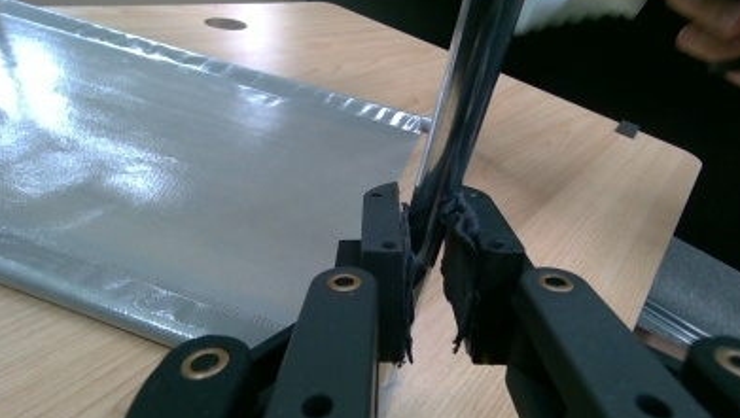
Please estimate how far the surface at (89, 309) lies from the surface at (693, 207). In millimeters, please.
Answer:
1256mm
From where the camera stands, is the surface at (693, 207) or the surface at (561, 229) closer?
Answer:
The surface at (561, 229)
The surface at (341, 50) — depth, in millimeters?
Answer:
506mm
